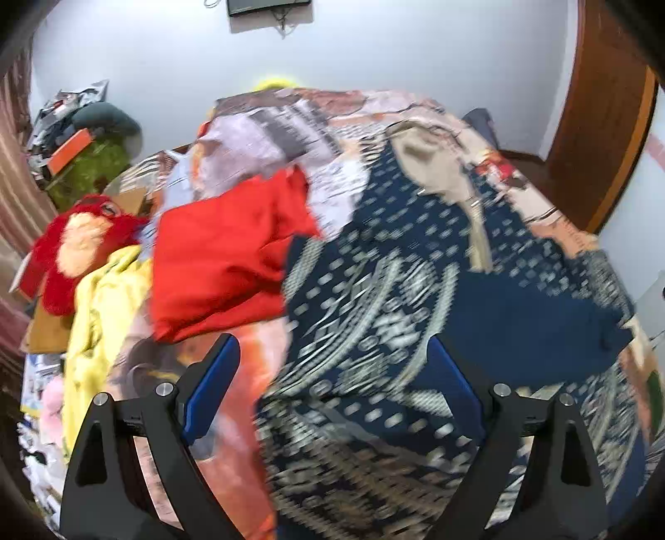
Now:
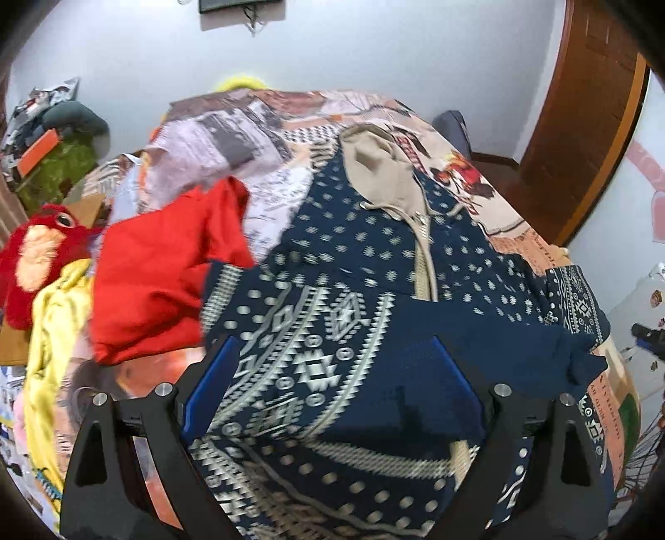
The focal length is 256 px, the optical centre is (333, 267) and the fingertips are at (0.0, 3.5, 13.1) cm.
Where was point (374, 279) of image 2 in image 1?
[437, 254]
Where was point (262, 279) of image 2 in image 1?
[340, 253]
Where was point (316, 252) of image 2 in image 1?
[385, 231]
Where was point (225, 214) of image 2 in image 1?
[292, 198]
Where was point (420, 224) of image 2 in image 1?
[471, 208]
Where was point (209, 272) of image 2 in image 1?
[291, 245]
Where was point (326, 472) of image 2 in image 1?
[413, 421]
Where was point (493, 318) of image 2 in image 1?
[535, 291]
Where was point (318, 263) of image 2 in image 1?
[385, 240]
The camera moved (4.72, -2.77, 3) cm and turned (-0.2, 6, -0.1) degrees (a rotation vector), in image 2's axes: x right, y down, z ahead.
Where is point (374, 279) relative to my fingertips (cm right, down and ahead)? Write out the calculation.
Same point in image 1: (437, 254)
Lens distortion: too large to triangulate
Estimated depth ≈ 25.1 cm
Right of the camera = (x - centre x) · depth / focal length = (374 - 333) · 25.1 / 256 = 4.0 cm
Down from the camera = (y - centre y) · depth / focal length = (279 - 267) · 25.1 / 256 = 1.2 cm
From the fingertips = (right, down, depth) - fingertips = (4.0, 1.2, 25.1) - (0.0, 3.5, 13.1) = (4.0, -2.3, 12.0) cm
Is that point where the fingertips would close? no
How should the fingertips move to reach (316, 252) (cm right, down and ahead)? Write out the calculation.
Same point in image 1: (385, 231)
Lens distortion: small
With the camera's turn undone = (385, 231) rotated by (0.2, -6, 0.1) degrees = (358, 231)
Disparity in x = 358 - 316 = 42 px
Pixels from centre = 358 - 333 = 25 px
Depth = (focal length · move right - pixels from centre · move ahead) / disparity = (256 · 4.72 - 25 · 3) / 42 = (1208.32 - 75) / 42 = 1133.32 / 42 = 27.0 cm
Right of the camera = (x - centre x) · depth / focal length = (316 - 333) · 27.0 / 256 = -1.8 cm
Down from the camera = (y - centre y) · depth / focal length = (252 - 267) · 27.0 / 256 = -1.6 cm
From the fingertips = (right, down, depth) - fingertips = (-1.8, -1.6, 27.0) - (0.0, 3.5, 13.1) = (-1.8, -5.1, 13.9) cm
Is that point where the fingertips would close? no
